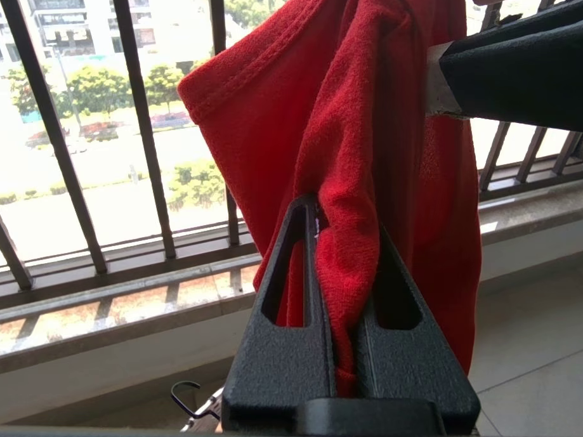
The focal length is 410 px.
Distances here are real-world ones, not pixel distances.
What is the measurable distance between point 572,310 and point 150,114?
1192 millimetres

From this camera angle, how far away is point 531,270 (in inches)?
45.50

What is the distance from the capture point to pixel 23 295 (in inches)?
28.68

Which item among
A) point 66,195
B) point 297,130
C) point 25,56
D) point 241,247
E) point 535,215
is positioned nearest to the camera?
point 297,130

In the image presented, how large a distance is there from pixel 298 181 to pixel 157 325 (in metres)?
0.733

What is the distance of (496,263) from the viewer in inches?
41.72

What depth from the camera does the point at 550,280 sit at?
48.11 inches

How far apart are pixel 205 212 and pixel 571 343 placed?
0.985 m

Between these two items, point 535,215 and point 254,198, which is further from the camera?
point 535,215

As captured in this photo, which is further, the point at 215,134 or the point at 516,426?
the point at 516,426

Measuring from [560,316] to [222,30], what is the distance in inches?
44.18

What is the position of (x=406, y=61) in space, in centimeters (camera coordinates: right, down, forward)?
(2.9, -4.0, 10.4)

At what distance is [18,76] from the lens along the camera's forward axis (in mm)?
565

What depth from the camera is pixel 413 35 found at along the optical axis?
0.345ft

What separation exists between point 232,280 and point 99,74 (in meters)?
0.445

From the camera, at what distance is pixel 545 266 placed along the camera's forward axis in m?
1.169

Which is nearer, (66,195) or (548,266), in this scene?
(66,195)

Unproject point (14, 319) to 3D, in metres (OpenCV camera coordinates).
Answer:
(-0.505, 0.185, 0.740)

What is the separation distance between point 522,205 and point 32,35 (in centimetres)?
108.2

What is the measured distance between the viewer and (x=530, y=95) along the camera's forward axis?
0.402ft

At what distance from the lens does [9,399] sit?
2.477ft

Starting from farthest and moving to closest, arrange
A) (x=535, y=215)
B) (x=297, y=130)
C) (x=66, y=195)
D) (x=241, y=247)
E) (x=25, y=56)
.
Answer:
(x=535, y=215) → (x=241, y=247) → (x=66, y=195) → (x=25, y=56) → (x=297, y=130)

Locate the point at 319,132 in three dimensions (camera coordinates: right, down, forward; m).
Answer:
(0.007, -0.021, 0.103)
